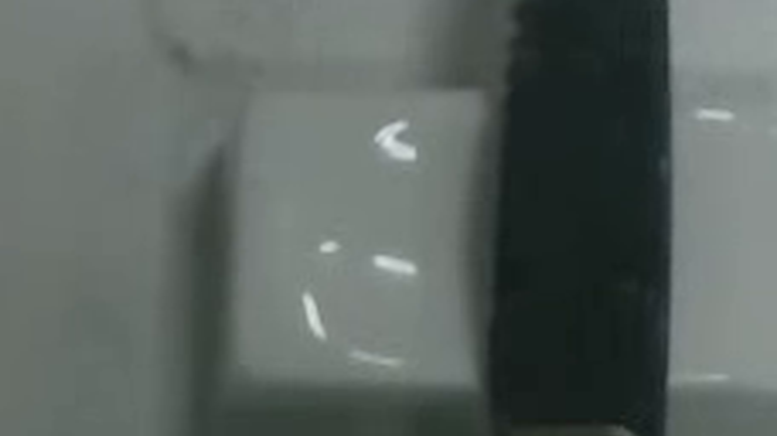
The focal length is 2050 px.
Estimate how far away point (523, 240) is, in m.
0.193
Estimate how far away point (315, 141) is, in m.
0.197
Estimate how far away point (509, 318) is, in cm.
19.2
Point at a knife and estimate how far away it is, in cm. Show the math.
Position in the image: (587, 114)
Endpoints: (488, 354), (665, 358)
Span in the image = √((665 - 488)² + (358 - 354)²) = 177 px
Actual span ≈ 1.6 cm
Distance from the camera = focal length · actual span / span in the image = 2050 · 1.6 / 177 = 18.5 cm
